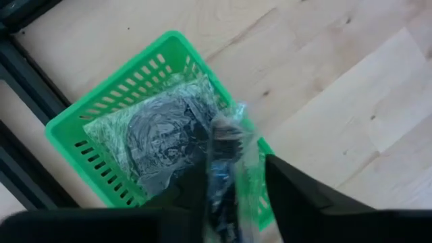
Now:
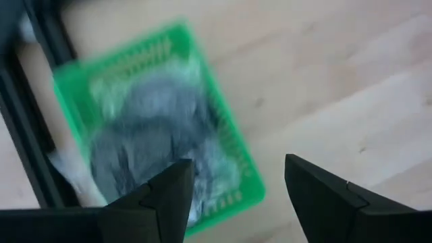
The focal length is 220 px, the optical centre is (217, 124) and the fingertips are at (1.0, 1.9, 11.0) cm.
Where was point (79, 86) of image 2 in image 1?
[75, 129]
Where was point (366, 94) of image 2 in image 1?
[369, 60]
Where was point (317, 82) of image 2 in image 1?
[320, 57]
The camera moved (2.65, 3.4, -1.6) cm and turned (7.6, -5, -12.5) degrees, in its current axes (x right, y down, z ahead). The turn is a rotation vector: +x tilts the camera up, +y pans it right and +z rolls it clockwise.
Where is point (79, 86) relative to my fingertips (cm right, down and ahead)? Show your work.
Match in image 1: (75, 129)
Lens distortion: small
With the camera's turn undone = (75, 129) rotated by (-7.6, 5, 12.5) degrees = (99, 130)
Shift in y = 130 - 86 = 44 px
Pixels from centre = 130 - 124 = 6 px
Depth = (focal length × move down - pixels from centre × move ahead) / shift = (220 × 3.4 - 6 × (-1.6)) / 44 = (748 - (-9.6)) / 44 = 757.6 / 44 = 17.2 cm
Right of the camera ≈ -11.0 cm
Down from the camera ≈ -3.0 cm
From the fingertips = (right, down, depth) - fingertips = (-11.0, -3.0, 17.2) - (1.0, 1.9, 11.0) = (-12.0, -4.9, 6.2) cm
Would closing now pinch that exact spot? no
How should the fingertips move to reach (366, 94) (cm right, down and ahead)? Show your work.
Match in image 1: (369, 60)
Lens distortion: small
With the camera's turn undone = (369, 60) rotated by (-7.6, 5, 12.5) degrees = (403, 125)
Shift in x = 403 - 366 = 37 px
Pixels from centre = 403 - 217 = 186 px
Depth = (focal length × move right - pixels from centre × move ahead) / shift = (220 × 2.65 - 186 × (-1.6)) / 37 = (583 - (-297.6)) / 37 = 880.6 / 37 = 23.8 cm
Right of the camera ≈ 16.3 cm
Down from the camera ≈ -3.3 cm
From the fingertips = (right, down, depth) - fingertips = (16.3, -3.3, 23.8) - (1.0, 1.9, 11.0) = (15.3, -5.2, 12.8) cm
Would closing now pinch that exact spot? no
